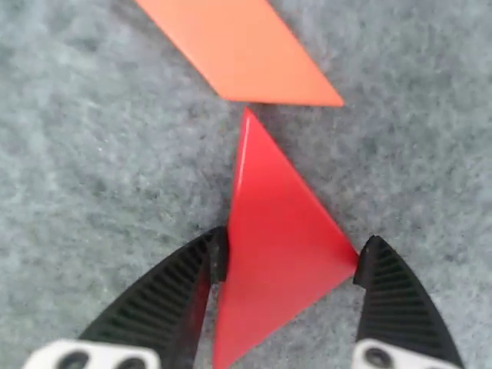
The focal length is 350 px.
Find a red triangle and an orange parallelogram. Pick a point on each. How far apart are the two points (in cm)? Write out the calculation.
Red triangle: at (277, 231), depth ~ 11.2 cm
Orange parallelogram: at (242, 50), depth ~ 9.4 cm
Difference across the image ~ 5.2 cm
Depth difference = 11.2 - 9.4 = 1.8 cm
Total distance = sqrt(difference across the image**2 + depth difference**2) = sqrt(5.2**2 + 1.8**2) = 5.5 cm
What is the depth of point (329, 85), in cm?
10.0
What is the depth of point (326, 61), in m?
0.106
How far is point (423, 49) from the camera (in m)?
0.109
